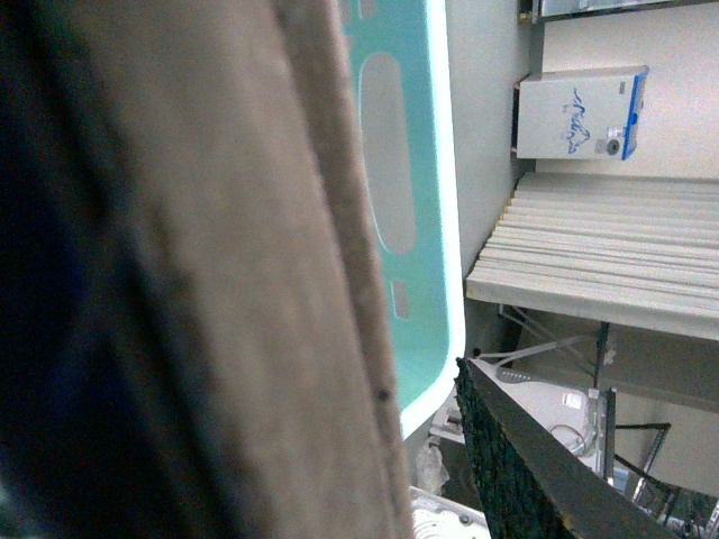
Q1. How far is point (535,484) from where the picture was taken (metres)?
A1. 0.067 m

Q2. How far is point (480,395) from where the picture was taken (metres)?
A2. 0.088 m

Q3. How far is point (563,517) from where the picture was taken (metres)?
A3. 0.061 m

Q4. How far is point (509,427) from where the picture was taken (metres)?
A4. 0.078 m

Q5. How far is point (206,229) from where the picture was taken (metres)?
A5. 0.089 m

